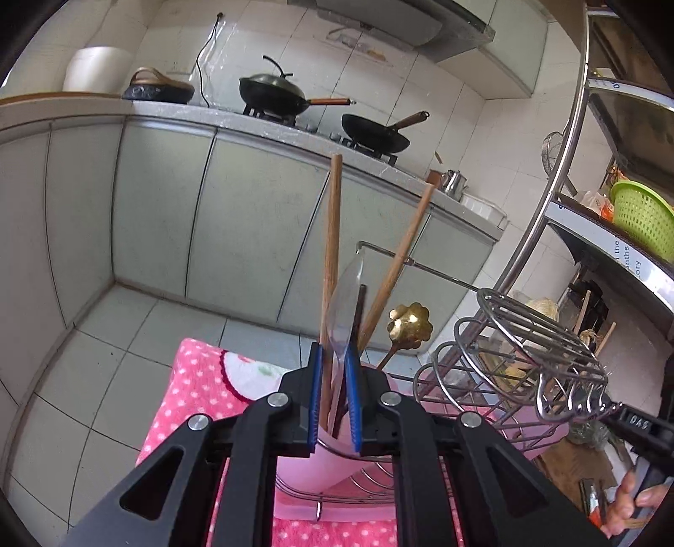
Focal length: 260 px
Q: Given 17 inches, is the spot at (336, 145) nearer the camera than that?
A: no
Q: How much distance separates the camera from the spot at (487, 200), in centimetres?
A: Approximately 97.3 centimetres.
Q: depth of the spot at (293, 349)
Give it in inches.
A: Estimated at 41.0 inches.
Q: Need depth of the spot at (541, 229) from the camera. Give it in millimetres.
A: Roughly 428 millimetres.
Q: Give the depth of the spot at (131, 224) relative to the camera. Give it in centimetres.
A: I'd estimate 73.4 centimetres.
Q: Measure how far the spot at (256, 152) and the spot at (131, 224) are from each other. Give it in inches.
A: Approximately 21.7 inches.
